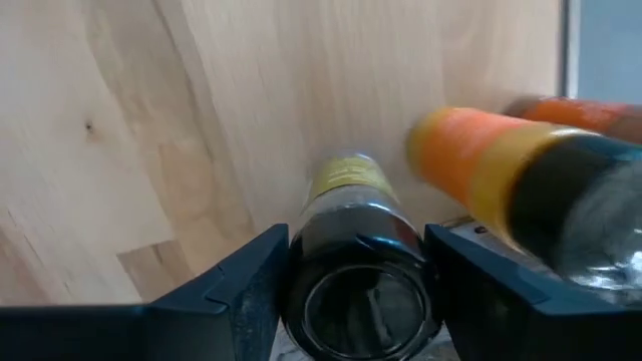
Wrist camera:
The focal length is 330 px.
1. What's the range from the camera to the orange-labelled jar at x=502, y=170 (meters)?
It's 0.116 m away.
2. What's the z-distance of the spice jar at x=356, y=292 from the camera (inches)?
Maybe 3.1 in.
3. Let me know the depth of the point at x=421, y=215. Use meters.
0.205 m, roughly.
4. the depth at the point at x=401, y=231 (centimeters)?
Its depth is about 8.7 cm.
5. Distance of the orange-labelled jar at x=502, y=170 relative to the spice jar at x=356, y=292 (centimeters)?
Around 7.3 cm.
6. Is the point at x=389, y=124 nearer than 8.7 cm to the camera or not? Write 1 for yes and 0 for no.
0
